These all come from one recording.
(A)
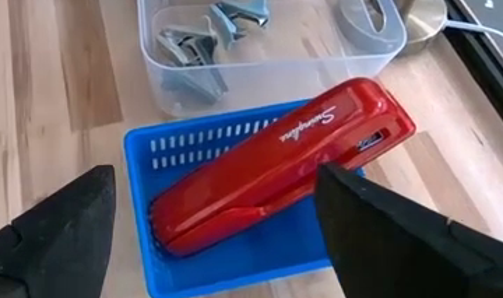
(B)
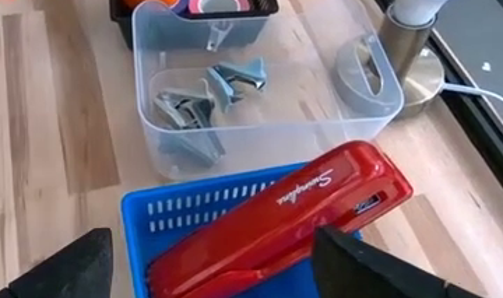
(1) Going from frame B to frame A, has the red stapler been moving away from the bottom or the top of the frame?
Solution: the bottom
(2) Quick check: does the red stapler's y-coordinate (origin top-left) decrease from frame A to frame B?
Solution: no
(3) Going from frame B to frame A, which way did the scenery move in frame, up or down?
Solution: up
